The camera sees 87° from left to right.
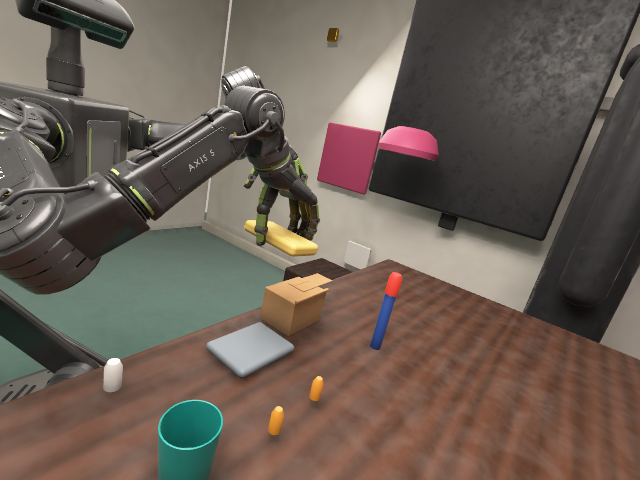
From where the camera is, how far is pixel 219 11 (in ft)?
10.007

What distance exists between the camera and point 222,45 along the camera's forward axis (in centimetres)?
318.1

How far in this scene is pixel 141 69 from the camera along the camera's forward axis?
2.703m

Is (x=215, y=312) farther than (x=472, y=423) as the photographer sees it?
Yes

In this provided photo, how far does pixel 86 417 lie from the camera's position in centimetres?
45.2

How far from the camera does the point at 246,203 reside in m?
3.271

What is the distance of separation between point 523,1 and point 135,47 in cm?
264.5

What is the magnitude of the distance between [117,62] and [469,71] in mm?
2503

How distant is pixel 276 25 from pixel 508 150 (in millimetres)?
2168

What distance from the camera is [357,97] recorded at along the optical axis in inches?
97.03

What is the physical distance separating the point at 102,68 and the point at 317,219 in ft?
9.133

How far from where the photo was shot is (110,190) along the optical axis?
0.354 metres

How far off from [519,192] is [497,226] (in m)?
0.207

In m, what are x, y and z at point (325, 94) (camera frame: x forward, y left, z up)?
(2.619, -0.043, 1.134)

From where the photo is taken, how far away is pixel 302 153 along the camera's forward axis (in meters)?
2.811

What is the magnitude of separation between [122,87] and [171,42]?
578 millimetres

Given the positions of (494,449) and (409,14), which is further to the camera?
(409,14)

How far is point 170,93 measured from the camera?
2.946 metres

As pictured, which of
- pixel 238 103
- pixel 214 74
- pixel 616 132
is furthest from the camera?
pixel 214 74

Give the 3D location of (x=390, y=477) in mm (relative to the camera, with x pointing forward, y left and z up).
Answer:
(463, -97, -327)

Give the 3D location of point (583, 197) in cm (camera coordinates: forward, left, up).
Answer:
(113.1, -88.7, 14.3)

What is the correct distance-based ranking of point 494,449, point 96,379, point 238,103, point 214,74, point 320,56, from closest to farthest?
point 238,103 < point 96,379 < point 494,449 < point 320,56 < point 214,74

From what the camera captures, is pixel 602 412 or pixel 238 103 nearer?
pixel 238 103
